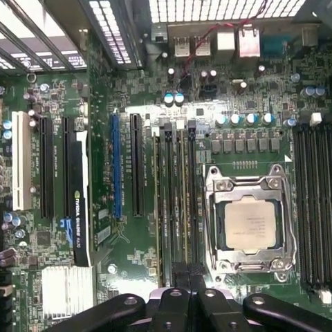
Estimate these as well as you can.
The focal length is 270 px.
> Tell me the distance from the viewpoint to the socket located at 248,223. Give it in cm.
23 centimeters.
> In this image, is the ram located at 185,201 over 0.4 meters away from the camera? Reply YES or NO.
NO.
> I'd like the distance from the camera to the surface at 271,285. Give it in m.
0.24 meters.
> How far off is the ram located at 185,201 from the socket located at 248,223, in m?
0.06 meters.
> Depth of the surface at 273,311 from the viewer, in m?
0.10 meters.
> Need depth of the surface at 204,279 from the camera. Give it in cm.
14 centimeters.
